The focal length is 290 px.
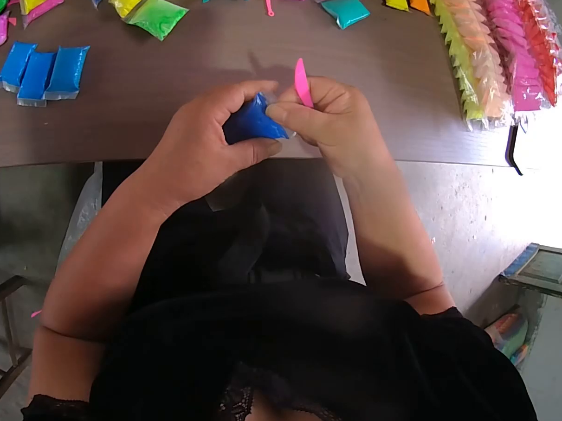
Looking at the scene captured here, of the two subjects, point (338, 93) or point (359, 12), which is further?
point (359, 12)

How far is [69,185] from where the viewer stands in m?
0.807

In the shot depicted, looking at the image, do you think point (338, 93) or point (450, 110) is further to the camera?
point (450, 110)

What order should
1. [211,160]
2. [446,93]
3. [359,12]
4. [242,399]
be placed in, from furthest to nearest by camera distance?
1. [446,93]
2. [359,12]
3. [211,160]
4. [242,399]

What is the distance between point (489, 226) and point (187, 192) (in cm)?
176.4

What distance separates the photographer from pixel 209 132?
214 mm

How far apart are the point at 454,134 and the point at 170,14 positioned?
0.470 m

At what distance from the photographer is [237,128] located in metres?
0.246

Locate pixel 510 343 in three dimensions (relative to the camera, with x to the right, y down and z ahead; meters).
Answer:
(1.564, 0.946, 1.307)

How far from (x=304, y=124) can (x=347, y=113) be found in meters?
0.039

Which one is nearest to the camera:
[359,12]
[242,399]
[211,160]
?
[242,399]

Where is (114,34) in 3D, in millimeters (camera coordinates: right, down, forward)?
(-211, -220, 264)

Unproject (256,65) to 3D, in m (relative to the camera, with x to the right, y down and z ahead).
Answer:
(-0.029, -0.178, 0.318)

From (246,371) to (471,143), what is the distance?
50.9cm

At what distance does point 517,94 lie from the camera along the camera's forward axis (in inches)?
13.58

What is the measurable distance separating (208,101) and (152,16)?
0.604ft

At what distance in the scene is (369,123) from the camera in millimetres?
238

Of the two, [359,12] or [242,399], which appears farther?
[359,12]

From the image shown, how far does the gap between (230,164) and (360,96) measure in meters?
0.131

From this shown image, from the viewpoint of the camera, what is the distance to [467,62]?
0.369 m

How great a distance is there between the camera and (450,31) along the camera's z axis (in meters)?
0.375

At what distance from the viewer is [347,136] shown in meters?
0.234

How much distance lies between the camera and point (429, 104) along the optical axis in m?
0.390
